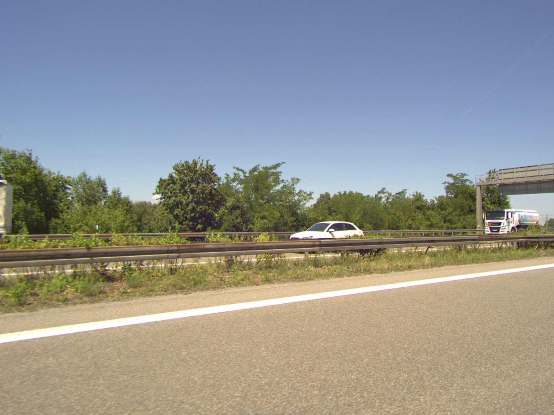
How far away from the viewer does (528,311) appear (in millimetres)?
5526

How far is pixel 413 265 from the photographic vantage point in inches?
400

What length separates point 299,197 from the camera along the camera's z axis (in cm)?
3559

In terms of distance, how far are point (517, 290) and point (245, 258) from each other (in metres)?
5.76

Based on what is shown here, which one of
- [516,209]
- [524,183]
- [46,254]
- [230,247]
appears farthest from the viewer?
[524,183]

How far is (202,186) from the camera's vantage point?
31071mm

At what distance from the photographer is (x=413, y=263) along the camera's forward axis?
10.3 meters

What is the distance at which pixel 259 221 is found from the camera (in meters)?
32.7

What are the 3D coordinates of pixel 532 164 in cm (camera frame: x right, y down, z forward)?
(3305, -538, 4589)

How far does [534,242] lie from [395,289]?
14.8 meters

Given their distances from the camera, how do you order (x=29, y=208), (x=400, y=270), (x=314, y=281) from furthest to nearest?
1. (x=29, y=208)
2. (x=400, y=270)
3. (x=314, y=281)

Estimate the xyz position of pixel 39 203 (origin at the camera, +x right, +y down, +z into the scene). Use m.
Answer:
(-11.84, -0.21, 16.46)

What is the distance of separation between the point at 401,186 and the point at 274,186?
2342cm

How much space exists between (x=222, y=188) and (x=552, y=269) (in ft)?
97.7

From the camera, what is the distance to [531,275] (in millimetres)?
8878

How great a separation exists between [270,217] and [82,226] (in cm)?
1689

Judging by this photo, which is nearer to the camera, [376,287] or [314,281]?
[376,287]

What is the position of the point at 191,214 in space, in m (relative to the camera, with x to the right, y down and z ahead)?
(-7.66, 0.58, 30.28)

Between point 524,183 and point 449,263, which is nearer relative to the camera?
point 449,263

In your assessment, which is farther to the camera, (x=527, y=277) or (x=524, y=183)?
(x=524, y=183)

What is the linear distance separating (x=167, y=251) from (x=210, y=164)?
24.9 meters

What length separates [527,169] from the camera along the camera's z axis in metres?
46.3

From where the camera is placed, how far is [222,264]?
817cm
